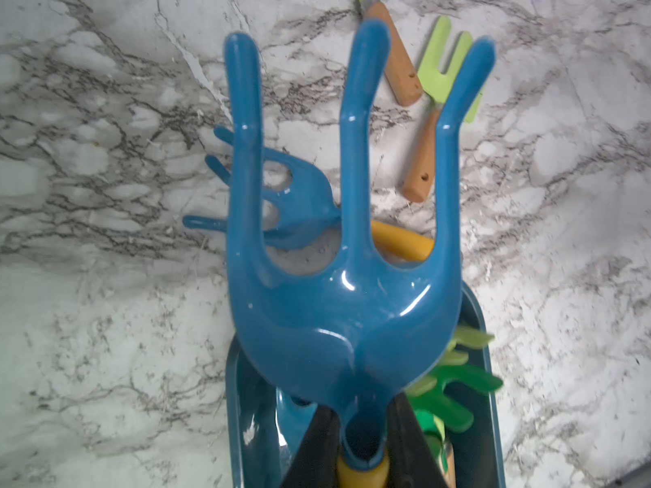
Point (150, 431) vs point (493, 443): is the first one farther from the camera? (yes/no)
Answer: Yes
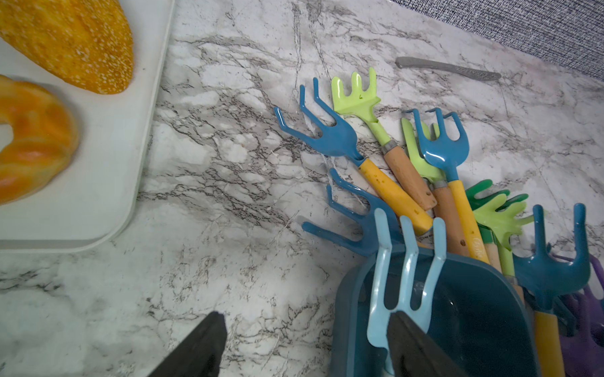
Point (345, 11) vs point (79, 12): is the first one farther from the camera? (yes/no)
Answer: Yes
